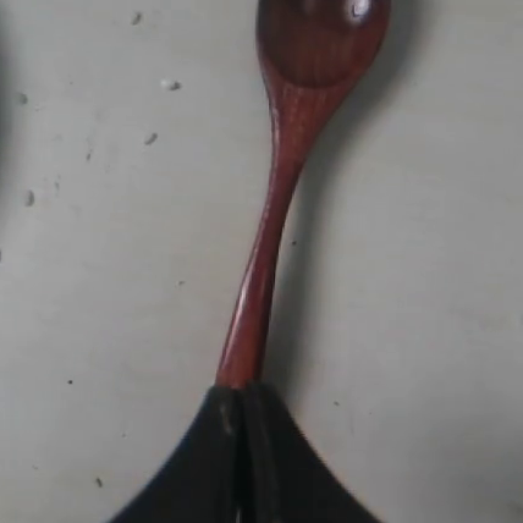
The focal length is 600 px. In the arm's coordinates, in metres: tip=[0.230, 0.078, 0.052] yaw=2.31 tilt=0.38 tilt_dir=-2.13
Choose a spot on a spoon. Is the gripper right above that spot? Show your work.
Spoon: pixel (318, 45)
Spot straight below the gripper: (263, 377)
Offset right in the image ≈ 0.015 m
Offset up in the image ≈ 0.099 m
Image right, in the arm's axes = (cos(yaw), sin(yaw)) = (cos(2.31), sin(2.31)) = (-0.674, 0.739)
Image up, in the arm's axes = (-sin(yaw), cos(yaw)) = (-0.739, -0.674)
Move = offset right * image right + offset up * image up = 0.015 * (-0.674, 0.739) + 0.099 * (-0.739, -0.674) = (-0.083, -0.056) m
Goal = tip + move = (0.230, 0.078) + (-0.083, -0.056) = (0.147, 0.022) m
Length of the move = sqrt((-0.083)^2 + (-0.056)^2) = 0.100 m
Lined up (within 0.02 m)? 0.100 >= 0.02, so no
